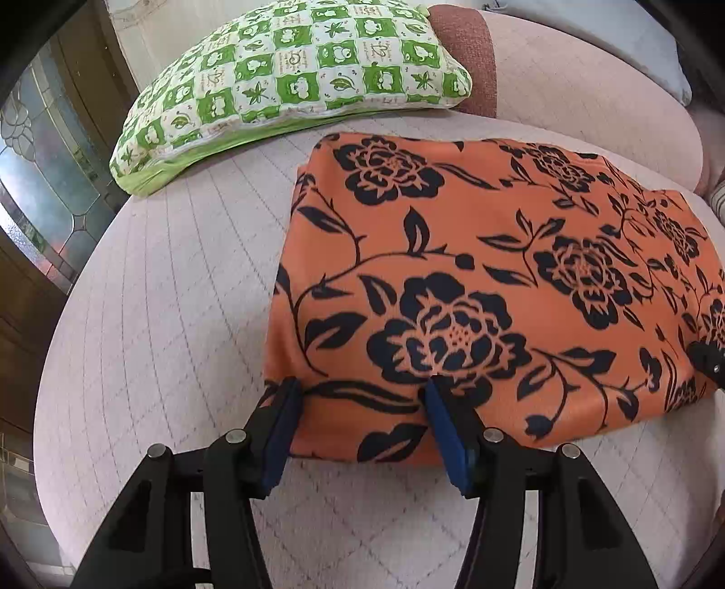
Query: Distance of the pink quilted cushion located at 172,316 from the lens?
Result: 17.8 cm.
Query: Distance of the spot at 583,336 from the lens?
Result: 11.7 cm.
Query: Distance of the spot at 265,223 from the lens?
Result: 21.6 cm.
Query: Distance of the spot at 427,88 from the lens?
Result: 25.5 cm.
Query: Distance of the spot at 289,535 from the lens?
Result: 9.8 cm.
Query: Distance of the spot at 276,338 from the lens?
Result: 13.3 cm.
